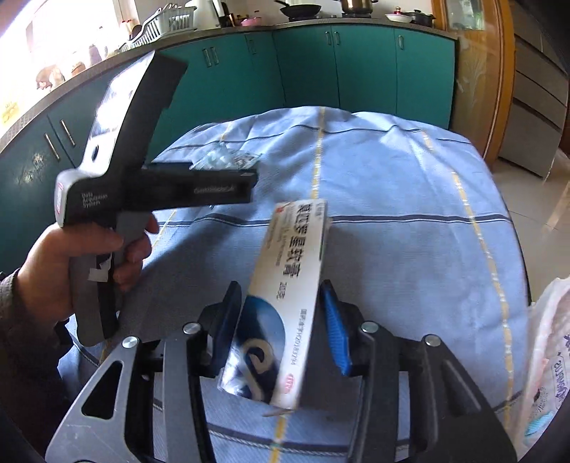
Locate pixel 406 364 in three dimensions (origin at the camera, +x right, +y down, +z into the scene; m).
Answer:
(0.046, 0.050, 0.061)

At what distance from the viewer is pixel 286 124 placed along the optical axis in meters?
0.30

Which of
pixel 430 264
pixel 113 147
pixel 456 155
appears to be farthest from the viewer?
pixel 456 155

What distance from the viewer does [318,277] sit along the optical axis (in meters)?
0.11

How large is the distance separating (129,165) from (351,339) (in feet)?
0.44

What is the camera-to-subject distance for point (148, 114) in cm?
9.4

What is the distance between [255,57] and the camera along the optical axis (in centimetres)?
102.1

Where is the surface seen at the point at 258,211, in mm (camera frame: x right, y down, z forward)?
(-22, -18, 198)

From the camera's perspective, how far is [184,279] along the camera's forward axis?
162mm

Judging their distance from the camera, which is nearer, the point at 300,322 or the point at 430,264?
the point at 300,322

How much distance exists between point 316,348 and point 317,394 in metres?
0.03

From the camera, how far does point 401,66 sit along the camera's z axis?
971mm

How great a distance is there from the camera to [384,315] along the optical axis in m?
0.12

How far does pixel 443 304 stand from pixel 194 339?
14.5cm

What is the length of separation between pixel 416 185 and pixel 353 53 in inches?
57.32

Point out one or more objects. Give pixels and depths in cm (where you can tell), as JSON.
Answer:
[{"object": "medicine box", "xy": [285, 303], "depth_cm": 10.2}, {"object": "blue cloth", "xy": [410, 199], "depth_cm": 17.5}, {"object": "white bin bag", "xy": [545, 356]}]

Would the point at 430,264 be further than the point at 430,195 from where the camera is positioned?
No

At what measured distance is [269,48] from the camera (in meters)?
1.11
